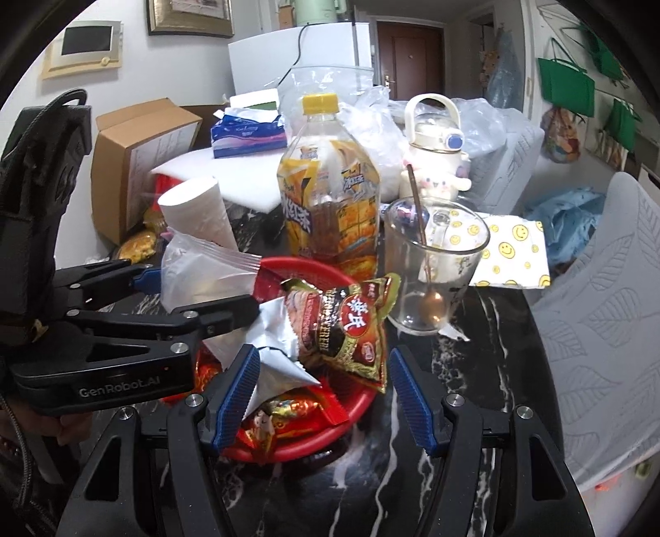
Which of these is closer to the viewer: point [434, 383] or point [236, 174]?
The nearer one is point [434, 383].
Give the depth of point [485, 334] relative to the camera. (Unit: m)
Looks like 0.222 metres.
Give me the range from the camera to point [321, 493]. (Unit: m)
It's about 0.140 metres away.
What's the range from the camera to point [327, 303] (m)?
Looks like 0.149 metres.
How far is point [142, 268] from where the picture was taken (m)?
Around 0.144 metres.
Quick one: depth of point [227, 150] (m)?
Looks like 0.395 metres.
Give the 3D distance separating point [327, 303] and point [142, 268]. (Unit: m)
Just about 0.130 metres.
